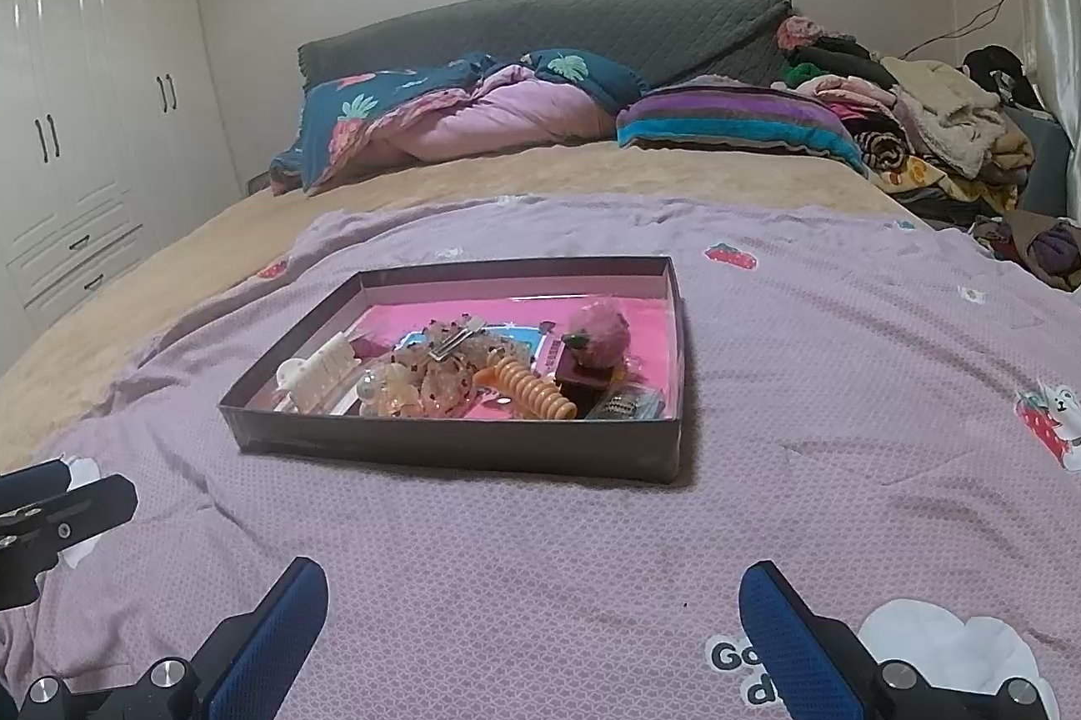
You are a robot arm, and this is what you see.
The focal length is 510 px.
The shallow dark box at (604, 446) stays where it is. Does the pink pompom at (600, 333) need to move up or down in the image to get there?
Down

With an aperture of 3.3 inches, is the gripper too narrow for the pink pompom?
No

